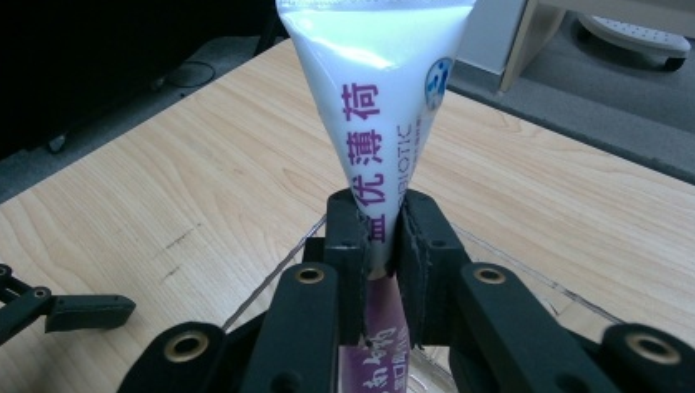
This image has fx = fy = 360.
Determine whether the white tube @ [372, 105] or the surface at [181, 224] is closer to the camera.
the white tube @ [372, 105]
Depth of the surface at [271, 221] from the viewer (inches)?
about 10.7 inches
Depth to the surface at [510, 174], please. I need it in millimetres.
about 295 millimetres
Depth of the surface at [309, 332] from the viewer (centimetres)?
about 5.6 centimetres
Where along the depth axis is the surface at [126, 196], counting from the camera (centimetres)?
about 29.4 centimetres
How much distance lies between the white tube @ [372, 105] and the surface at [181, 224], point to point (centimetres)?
about 24.3 centimetres
